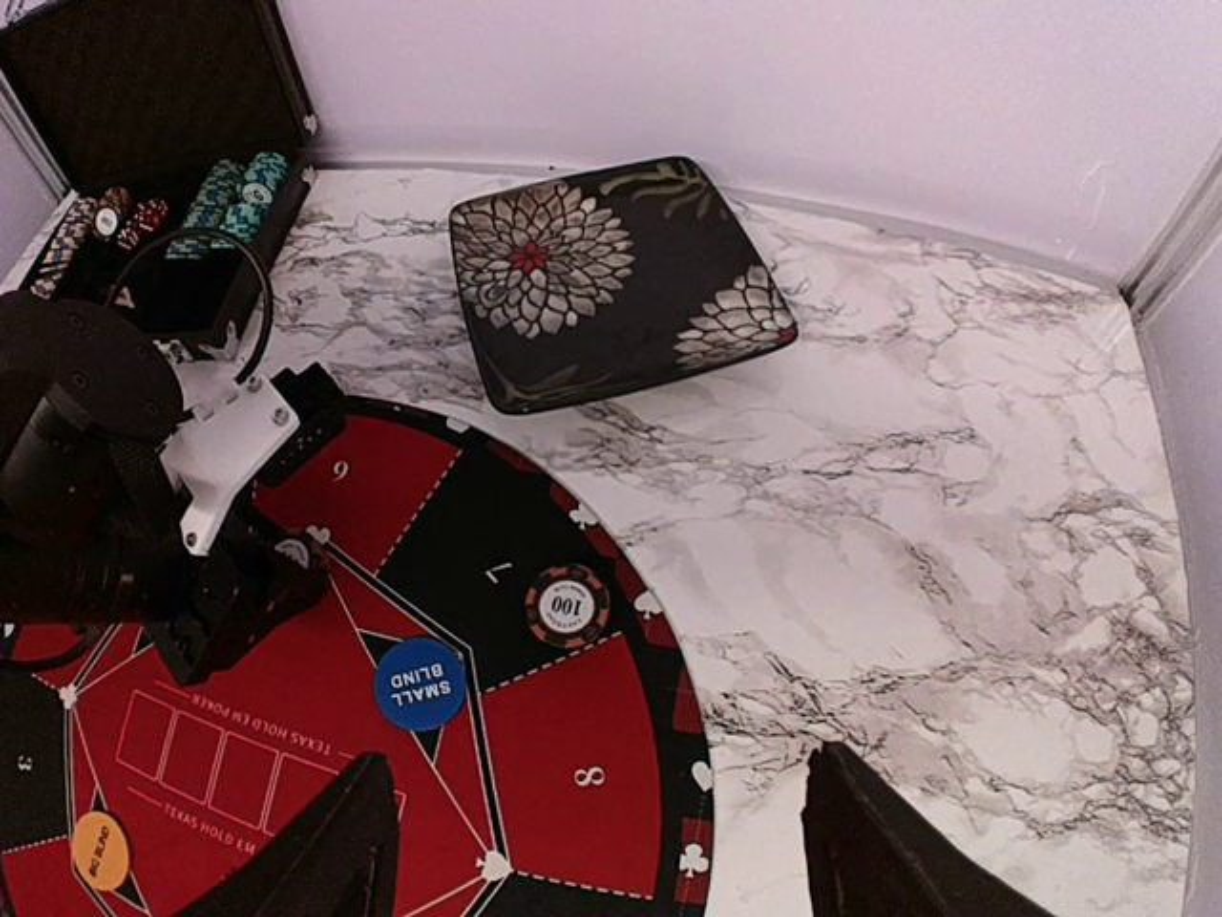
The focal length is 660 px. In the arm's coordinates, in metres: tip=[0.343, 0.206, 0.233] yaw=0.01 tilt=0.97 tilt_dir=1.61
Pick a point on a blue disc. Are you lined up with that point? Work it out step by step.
Blue disc: pixel (422, 677)
Spot straight below the gripper: (618, 790)
Offset right in the picture ≈ -0.097 m
Offset up in the picture ≈ 0.054 m
Picture right, in the arm's axes = (cos(yaw), sin(yaw)) = (cos(0.01), sin(0.01)) = (1.000, 0.010)
Picture up, in the arm's axes = (-sin(yaw), cos(yaw)) = (-0.010, 1.000)
Move = offset right × picture right + offset up × picture up = -0.097 × (1.000, 0.010) + 0.054 × (-0.010, 1.000) = (-0.098, 0.053) m
Target = tip + move = (0.343, 0.206) + (-0.098, 0.053) = (0.245, 0.259) m
Distance to move = √((-0.098)² + 0.053²) = 0.111 m
Lined up (within 0.02 m)? 0.111 ≥ 0.02, so no
